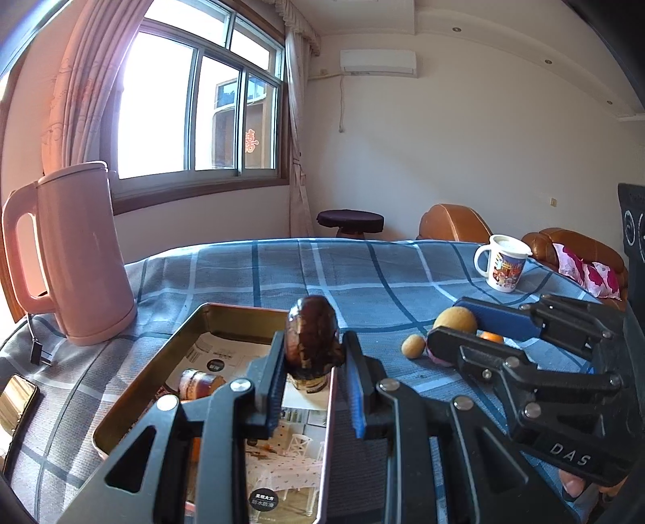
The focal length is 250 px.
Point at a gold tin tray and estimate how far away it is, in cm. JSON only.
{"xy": [225, 319], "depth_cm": 26.0}
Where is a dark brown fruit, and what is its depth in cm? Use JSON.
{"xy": [312, 334], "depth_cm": 9.7}
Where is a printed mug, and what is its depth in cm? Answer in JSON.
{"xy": [504, 262], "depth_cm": 37.7}
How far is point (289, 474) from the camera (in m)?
0.127
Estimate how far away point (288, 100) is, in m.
1.939
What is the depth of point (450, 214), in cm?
130.6
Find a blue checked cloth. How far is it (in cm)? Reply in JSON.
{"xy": [322, 274], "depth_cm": 39.6}
